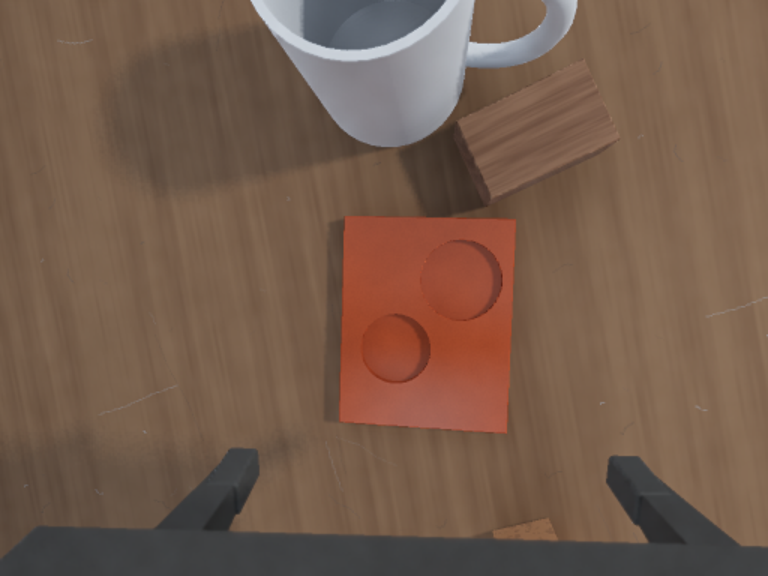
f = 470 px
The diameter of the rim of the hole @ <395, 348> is 3.5 centimetres.
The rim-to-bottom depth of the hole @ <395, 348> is 0.5 centimetres.
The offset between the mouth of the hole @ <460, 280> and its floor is 0.4 centimetres.
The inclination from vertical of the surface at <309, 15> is 0°.
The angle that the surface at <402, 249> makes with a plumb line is 90°.
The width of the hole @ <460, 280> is 4.0 centimetres.
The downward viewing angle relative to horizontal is 83°.
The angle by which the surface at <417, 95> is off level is 90°.
